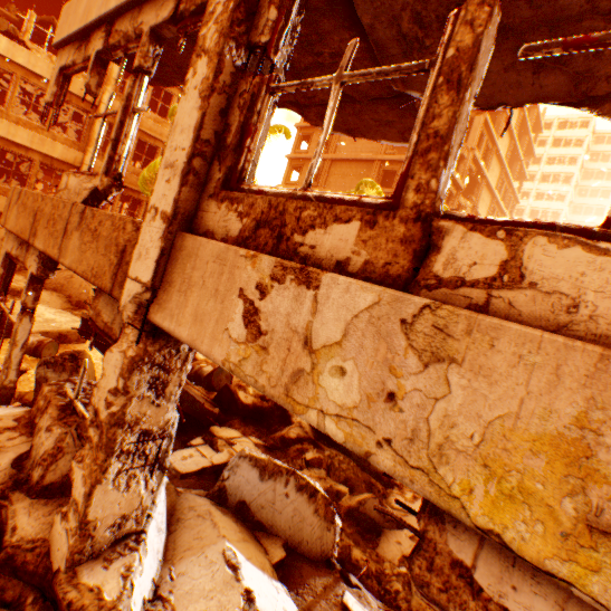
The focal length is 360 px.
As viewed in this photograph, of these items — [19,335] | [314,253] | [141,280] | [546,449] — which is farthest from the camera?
[19,335]

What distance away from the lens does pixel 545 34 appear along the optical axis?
2819mm

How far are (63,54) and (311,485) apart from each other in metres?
7.38

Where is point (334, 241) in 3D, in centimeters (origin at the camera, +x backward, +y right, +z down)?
(-184, 15, -34)

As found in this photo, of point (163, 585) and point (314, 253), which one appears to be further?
point (163, 585)

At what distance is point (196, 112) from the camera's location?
2466 millimetres

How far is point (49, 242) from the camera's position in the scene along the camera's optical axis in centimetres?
414

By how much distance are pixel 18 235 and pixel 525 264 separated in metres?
6.17

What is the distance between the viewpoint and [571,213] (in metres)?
64.4

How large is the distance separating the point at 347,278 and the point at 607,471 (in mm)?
1063

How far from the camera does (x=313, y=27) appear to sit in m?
3.73

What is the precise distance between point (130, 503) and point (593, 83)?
210 inches

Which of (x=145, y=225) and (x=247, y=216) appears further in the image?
(x=145, y=225)

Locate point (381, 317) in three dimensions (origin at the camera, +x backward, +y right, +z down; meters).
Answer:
(-1.50, 0.32, 0.05)

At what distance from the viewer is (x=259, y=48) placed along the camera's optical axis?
8.04 feet

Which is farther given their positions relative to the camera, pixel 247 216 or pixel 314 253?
pixel 247 216

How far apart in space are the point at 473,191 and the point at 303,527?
3482cm

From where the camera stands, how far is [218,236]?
2.40 metres

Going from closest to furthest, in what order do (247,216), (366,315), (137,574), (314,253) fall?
(366,315)
(314,253)
(247,216)
(137,574)

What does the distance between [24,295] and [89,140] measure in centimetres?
1547

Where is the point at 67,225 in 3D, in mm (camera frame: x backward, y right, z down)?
(-3876, -2618, -893)

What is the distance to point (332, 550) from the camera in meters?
4.33

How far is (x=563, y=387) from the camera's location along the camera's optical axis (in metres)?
1.11
